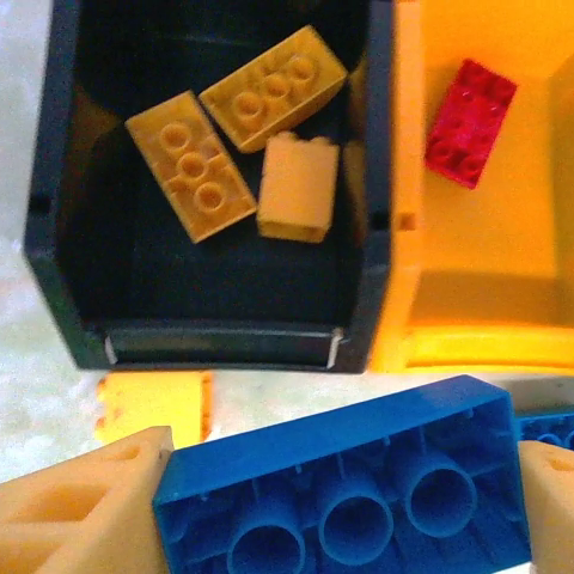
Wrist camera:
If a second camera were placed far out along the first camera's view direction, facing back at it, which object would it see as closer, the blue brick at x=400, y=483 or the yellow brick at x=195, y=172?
The yellow brick.
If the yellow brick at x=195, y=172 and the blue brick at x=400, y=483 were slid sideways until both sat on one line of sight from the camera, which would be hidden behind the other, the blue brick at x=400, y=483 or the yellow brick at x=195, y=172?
The yellow brick.
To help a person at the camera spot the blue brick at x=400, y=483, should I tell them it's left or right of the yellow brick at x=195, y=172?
Right.
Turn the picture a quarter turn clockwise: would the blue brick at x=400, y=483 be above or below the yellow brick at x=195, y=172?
Below.
